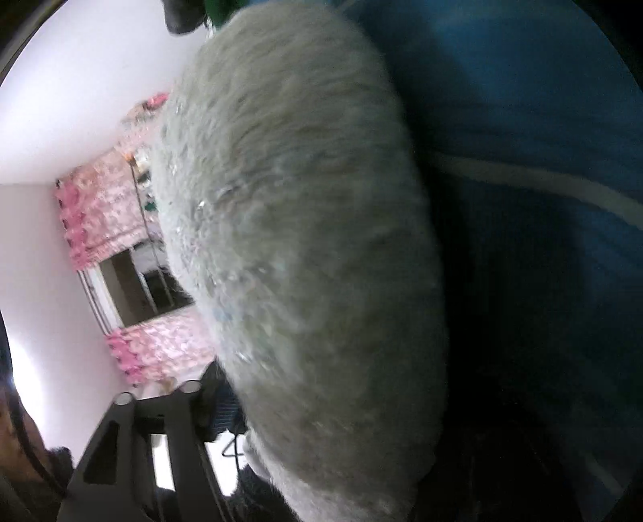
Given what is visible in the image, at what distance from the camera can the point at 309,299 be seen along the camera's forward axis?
0.185 feet

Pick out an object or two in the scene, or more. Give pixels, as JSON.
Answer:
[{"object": "window", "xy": [137, 285]}]

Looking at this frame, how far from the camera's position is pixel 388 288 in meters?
0.055

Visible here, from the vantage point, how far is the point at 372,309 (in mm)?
55

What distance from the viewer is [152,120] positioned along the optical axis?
3.969 ft

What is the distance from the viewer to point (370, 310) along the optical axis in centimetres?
5.5
